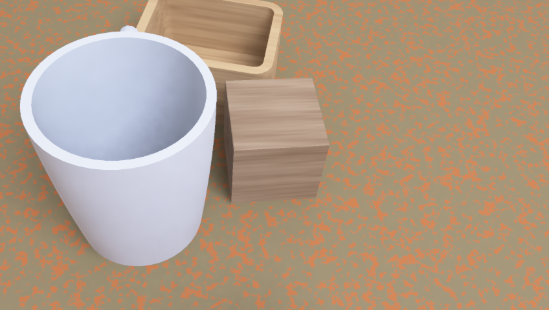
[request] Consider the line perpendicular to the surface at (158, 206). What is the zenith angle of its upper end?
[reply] 86 deg.
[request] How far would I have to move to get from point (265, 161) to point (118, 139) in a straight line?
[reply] 80 mm.
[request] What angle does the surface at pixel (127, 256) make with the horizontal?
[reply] 83 deg.
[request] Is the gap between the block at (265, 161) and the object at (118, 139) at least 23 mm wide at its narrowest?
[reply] No.
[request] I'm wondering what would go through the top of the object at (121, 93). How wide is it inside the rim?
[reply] 70 mm.
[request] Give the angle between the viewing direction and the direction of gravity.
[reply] 38 deg.
